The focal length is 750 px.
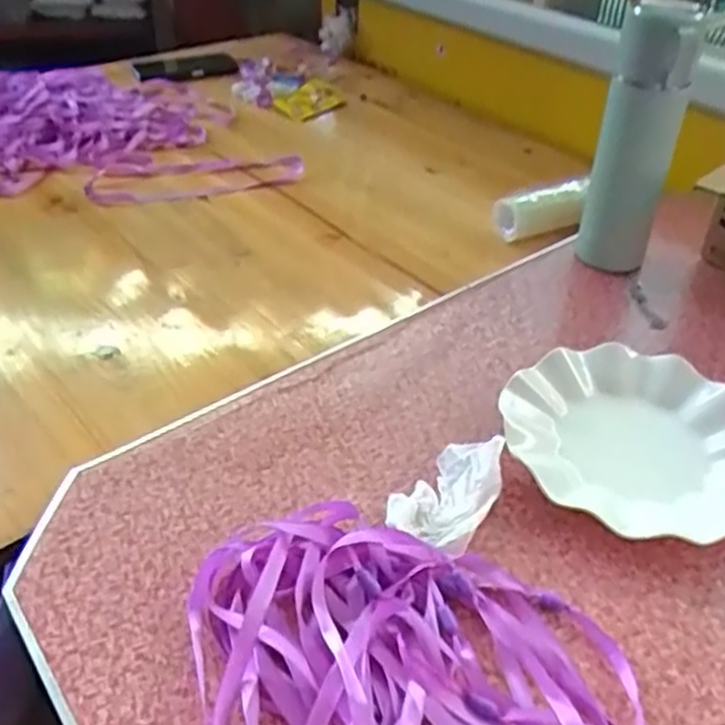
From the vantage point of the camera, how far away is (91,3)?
7.227 feet

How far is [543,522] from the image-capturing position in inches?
19.25

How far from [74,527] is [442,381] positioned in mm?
287

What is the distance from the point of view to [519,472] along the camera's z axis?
518mm

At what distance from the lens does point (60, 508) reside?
1.634 ft

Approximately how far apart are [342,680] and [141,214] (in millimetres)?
650

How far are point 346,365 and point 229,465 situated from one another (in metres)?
0.128

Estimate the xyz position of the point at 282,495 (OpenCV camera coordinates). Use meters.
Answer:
(-0.054, 0.089, 0.508)

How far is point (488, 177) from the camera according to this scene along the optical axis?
942mm

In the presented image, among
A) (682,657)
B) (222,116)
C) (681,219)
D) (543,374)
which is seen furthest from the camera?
(222,116)

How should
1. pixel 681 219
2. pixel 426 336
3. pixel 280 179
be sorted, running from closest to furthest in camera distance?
pixel 426 336, pixel 681 219, pixel 280 179

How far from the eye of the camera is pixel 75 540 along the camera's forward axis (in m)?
0.479

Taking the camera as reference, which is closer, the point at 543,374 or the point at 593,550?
the point at 593,550

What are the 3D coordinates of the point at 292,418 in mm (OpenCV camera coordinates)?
(-52, 41, 556)

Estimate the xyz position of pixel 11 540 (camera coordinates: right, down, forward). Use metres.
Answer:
(-0.235, 0.119, 0.510)

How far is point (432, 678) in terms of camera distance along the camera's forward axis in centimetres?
39.6

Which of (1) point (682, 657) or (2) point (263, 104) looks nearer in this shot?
(1) point (682, 657)

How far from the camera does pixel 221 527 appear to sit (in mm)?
487

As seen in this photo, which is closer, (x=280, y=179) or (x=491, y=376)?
(x=491, y=376)

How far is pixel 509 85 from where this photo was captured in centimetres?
110.6

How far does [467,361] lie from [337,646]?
0.280m

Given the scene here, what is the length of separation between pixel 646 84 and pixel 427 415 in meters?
0.324

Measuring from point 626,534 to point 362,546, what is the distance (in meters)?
0.163
